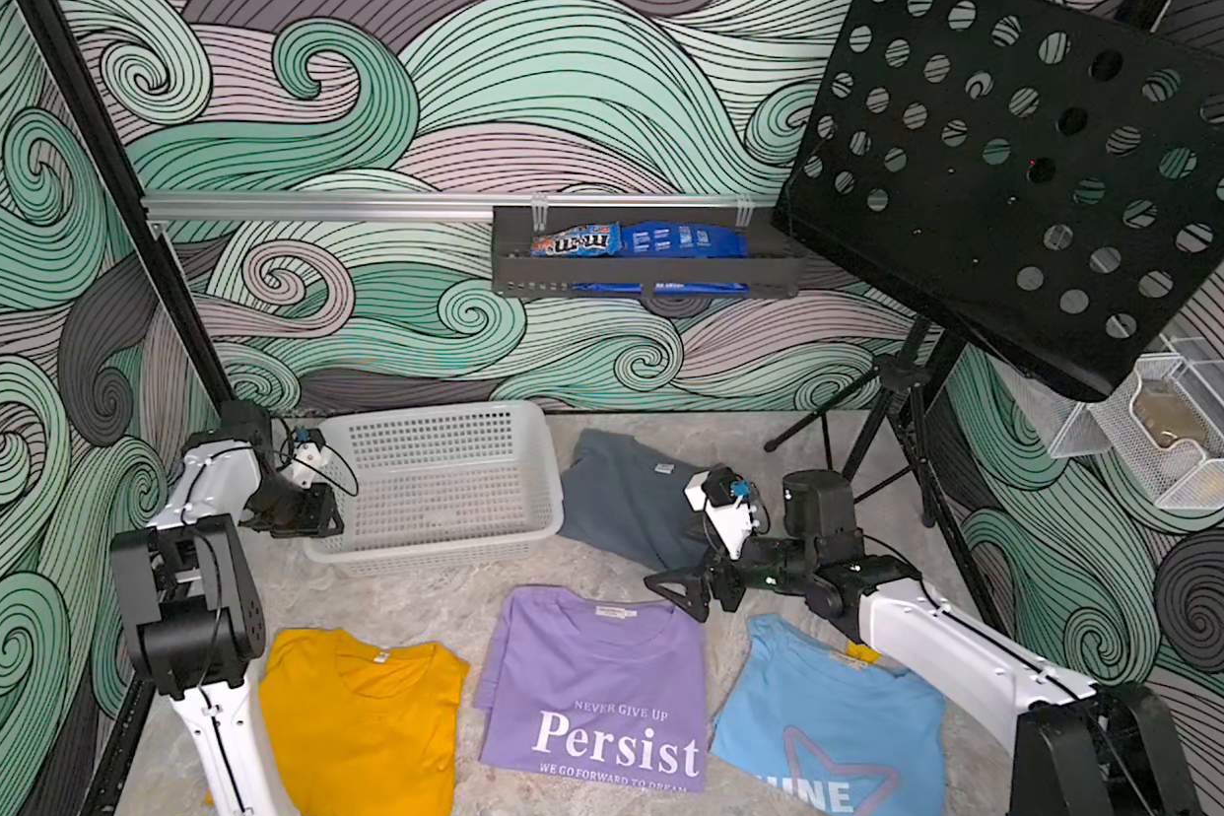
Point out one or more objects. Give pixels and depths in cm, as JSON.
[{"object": "black perforated music stand", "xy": [1002, 164], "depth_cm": 66.0}, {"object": "blue candy packet", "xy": [666, 239], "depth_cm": 93.6}]
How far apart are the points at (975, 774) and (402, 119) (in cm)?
106.1
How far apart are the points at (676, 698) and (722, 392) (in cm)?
56.6
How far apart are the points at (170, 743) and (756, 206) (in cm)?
100.8
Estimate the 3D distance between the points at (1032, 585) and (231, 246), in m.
1.224
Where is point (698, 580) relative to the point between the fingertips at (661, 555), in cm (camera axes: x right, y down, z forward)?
2.1, 1.5, -10.3
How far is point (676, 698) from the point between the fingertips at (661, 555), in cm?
19.7
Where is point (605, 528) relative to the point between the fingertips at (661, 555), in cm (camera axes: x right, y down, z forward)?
-5.0, -1.5, 20.3
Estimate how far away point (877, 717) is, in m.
0.883
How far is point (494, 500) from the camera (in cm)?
111.1
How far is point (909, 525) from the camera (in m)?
1.091
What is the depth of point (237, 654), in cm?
58.3
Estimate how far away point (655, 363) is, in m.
1.212
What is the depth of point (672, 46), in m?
0.835
